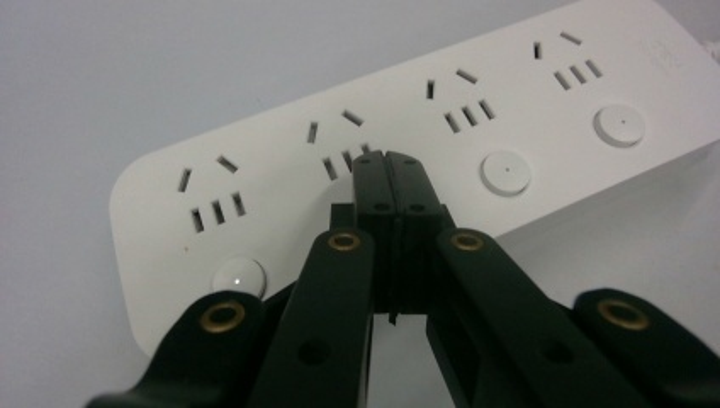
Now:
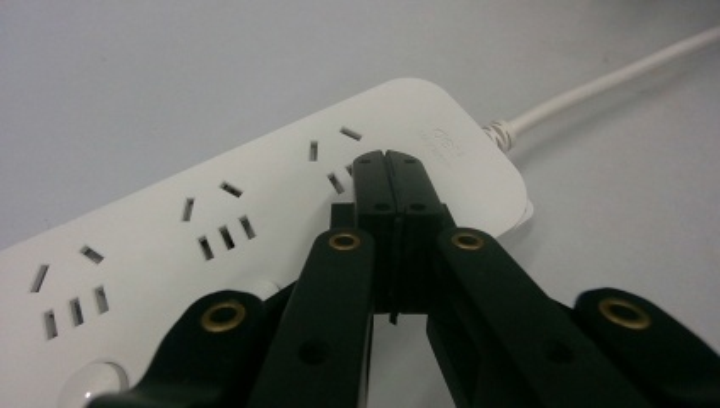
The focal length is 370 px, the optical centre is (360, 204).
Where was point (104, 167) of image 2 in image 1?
[300, 60]
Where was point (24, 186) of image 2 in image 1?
[232, 70]
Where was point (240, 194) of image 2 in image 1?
[472, 82]
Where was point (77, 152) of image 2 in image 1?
[273, 44]
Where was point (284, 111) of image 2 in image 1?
[463, 24]
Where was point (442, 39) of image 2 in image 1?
out of view
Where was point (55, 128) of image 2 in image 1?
[249, 22]
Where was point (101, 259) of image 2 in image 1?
[359, 122]
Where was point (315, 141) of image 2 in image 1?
[536, 43]
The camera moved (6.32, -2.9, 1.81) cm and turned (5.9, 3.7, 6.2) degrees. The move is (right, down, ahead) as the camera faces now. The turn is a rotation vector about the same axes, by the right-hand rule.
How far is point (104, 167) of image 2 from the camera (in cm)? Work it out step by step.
In image 1: (300, 60)
Lens distortion: small
Corrected for the turn = (300, 60) rotated by (-5.9, -3.7, -6.2) degrees = (265, 109)
Disparity in x = 265 - 104 = 161 px
Pixels from centre = 265 - 360 = -95 px
Depth = (focal length * move right - pixels from centre * move ahead) / disparity = (370 * 6.32 - (-95) * 1.81) / 161 = (2338.4 - (-171.95)) / 161 = 2510.35 / 161 = 15.6 cm
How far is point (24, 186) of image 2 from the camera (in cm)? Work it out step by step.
In image 1: (232, 70)
Lens distortion: small
Corrected for the turn = (232, 70) rotated by (-5.9, -3.7, -6.2) degrees = (197, 124)
Disparity in x = 197 - 24 = 173 px
Pixels from centre = 197 - 360 = -163 px
Depth = (focal length * move right - pixels from centre * move ahead) / disparity = (370 * 6.32 - (-163) * 1.81) / 173 = (2338.4 - (-295.03)) / 173 = 2633.43 / 173 = 15.2 cm
